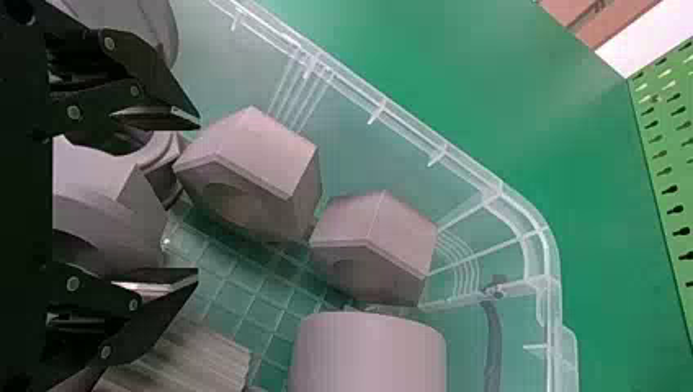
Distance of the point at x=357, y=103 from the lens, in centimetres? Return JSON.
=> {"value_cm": 21.6}
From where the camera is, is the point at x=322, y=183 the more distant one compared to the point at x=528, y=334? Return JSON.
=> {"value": true}
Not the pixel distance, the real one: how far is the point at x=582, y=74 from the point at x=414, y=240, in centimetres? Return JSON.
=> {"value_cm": 80.5}
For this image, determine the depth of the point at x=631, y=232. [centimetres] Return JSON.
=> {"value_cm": 58.2}
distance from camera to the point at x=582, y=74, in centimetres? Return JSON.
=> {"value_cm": 79.5}
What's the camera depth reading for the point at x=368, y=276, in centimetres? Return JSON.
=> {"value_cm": 25.3}
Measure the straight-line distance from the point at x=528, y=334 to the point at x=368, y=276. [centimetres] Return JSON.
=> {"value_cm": 10.6}
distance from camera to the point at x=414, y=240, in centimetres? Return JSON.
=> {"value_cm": 23.8}
